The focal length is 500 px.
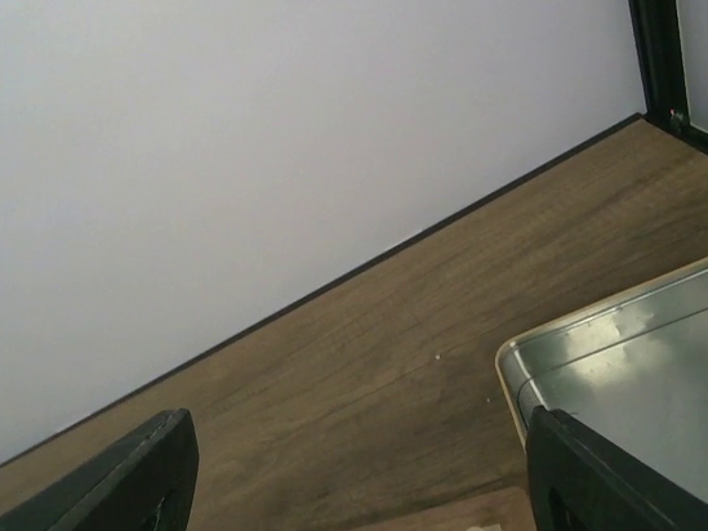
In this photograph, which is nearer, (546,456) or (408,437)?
(546,456)

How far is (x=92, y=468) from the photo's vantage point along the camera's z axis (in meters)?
0.068

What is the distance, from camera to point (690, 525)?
0.055 metres

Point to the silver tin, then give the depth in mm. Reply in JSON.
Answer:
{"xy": [666, 389], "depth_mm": 337}

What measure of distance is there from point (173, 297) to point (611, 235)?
0.491m

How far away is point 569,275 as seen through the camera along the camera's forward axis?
443 millimetres

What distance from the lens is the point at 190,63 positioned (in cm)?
47.5

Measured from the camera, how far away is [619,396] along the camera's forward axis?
349mm

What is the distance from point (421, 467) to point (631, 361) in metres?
0.174

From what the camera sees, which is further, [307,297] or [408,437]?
[307,297]

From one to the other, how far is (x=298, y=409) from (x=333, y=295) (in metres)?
0.149

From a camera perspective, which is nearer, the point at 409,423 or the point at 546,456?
the point at 546,456

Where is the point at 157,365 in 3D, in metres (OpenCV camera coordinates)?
(-0.266, 0.136, 0.680)

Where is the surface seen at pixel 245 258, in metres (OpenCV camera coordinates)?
(-0.131, -0.009, 0.607)

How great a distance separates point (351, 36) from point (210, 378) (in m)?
0.412

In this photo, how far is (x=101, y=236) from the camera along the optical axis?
56.2cm

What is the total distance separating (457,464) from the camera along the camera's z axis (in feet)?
1.229

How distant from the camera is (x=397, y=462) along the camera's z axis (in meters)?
0.401
